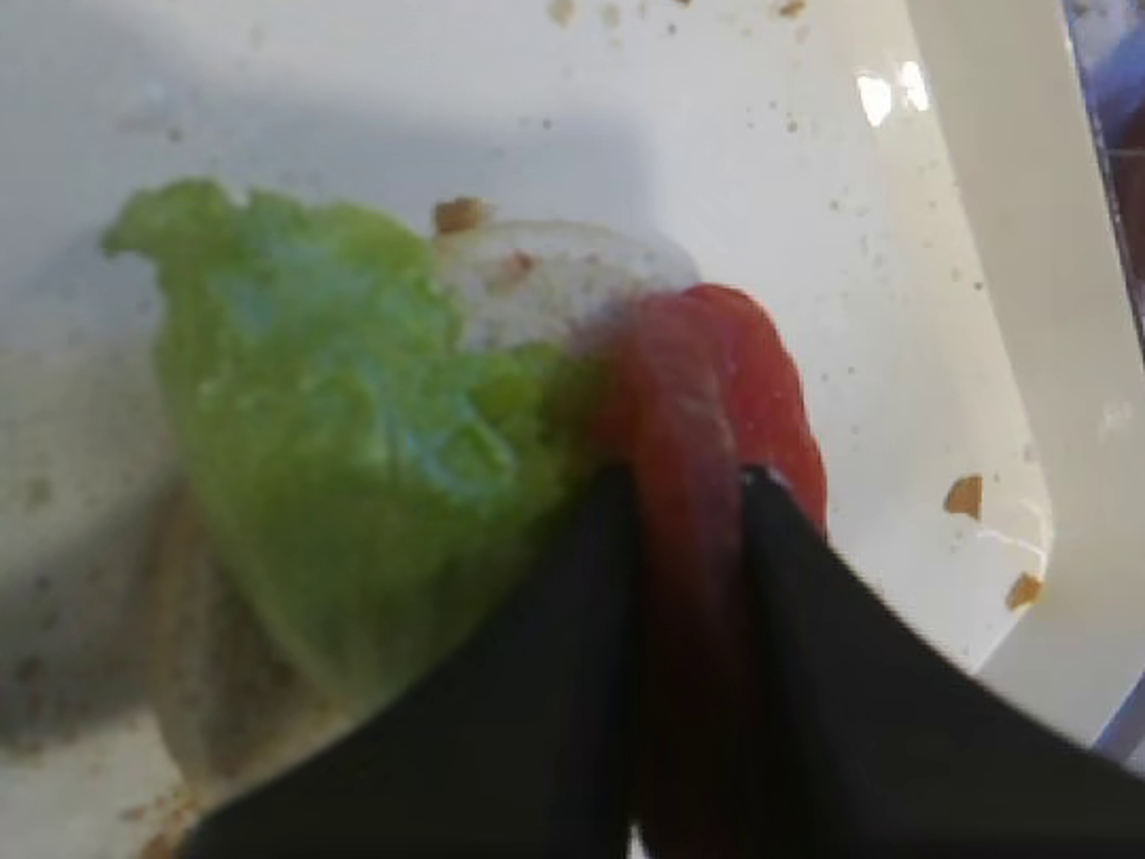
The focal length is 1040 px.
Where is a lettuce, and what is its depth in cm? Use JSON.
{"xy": [340, 416], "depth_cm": 10.3}
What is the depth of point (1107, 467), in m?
0.21
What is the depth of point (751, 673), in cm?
9.3
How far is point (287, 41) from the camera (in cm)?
11.9
